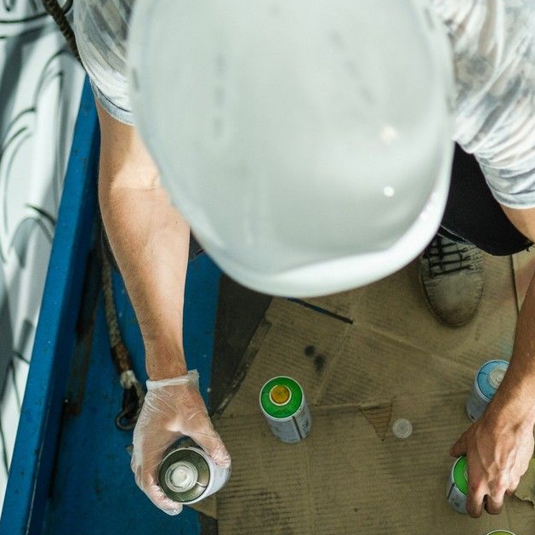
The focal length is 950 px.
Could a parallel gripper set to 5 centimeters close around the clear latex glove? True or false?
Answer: false
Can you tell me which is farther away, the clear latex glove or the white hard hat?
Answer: It would be the clear latex glove.
